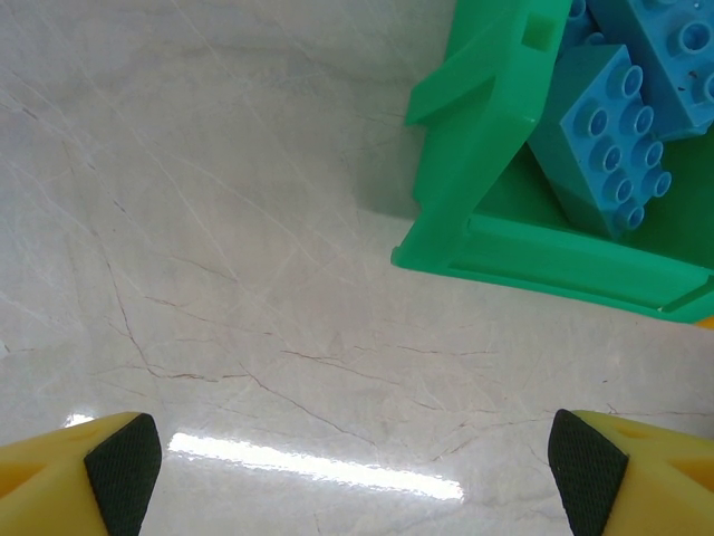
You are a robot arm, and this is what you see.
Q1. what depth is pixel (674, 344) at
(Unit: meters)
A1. 0.201m.

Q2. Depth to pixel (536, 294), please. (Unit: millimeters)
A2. It's 184mm away.

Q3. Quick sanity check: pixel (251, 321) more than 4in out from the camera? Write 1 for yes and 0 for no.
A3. 1

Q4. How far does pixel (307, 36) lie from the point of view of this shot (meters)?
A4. Approximately 0.154m.

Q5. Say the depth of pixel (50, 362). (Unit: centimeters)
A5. It's about 15.2cm away.

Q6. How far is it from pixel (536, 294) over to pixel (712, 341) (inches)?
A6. Around 3.9in, point to point.

